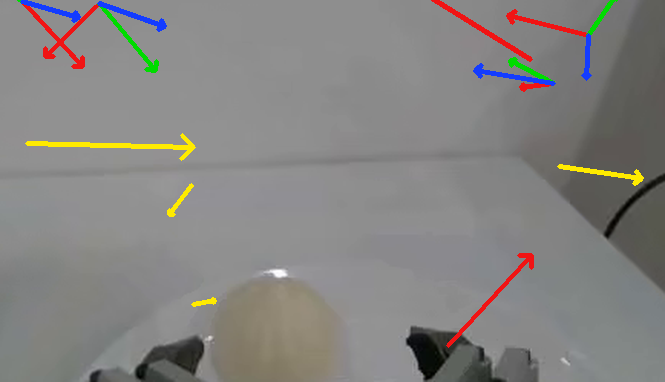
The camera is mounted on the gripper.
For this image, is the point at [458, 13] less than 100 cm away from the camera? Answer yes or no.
yes
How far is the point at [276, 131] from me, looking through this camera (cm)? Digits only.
59.9
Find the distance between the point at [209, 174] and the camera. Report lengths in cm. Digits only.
58.2
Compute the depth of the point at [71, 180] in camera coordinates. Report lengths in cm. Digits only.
55.4
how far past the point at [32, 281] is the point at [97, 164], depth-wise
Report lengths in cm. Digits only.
19.4
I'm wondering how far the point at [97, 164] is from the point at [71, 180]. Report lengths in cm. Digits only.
4.0
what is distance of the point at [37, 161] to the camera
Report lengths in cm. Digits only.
57.3
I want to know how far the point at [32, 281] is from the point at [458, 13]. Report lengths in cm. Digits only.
49.4
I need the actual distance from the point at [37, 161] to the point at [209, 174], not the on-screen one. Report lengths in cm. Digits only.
20.9
